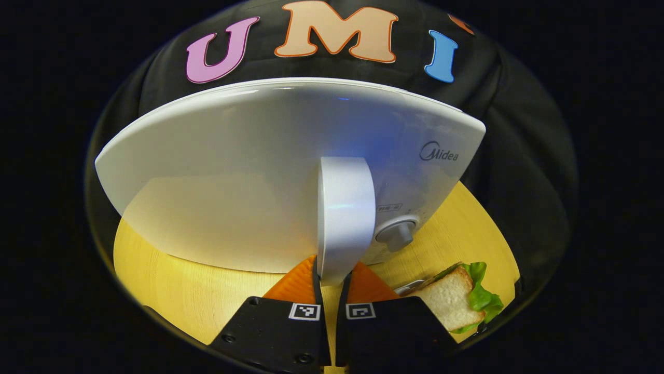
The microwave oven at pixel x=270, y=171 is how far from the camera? ~6.7 cm.
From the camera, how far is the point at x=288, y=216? ~8.9 cm.
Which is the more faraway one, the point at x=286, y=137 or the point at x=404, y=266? The point at x=404, y=266.
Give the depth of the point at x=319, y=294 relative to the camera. ~7.4 cm.
